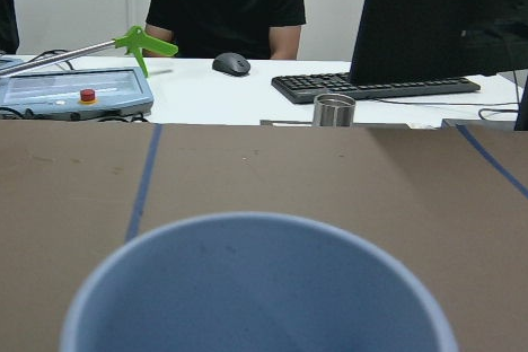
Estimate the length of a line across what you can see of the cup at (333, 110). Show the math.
Actual span ~ 5.5 cm
Opposite edges: (314, 110), (354, 110)
Span in the image = 354 - 314 = 40 px
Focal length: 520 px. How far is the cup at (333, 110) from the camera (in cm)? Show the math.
Depth = focal length * actual span / span in the image = 520 * 5.5 / 40 = 71.5 cm
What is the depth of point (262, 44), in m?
1.564
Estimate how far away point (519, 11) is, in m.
0.784
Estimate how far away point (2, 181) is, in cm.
54.4
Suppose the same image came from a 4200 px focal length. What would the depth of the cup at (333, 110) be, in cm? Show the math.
Depth = focal length * actual span / span in the image = 4200 * 5.5 / 40 = 577.5 cm
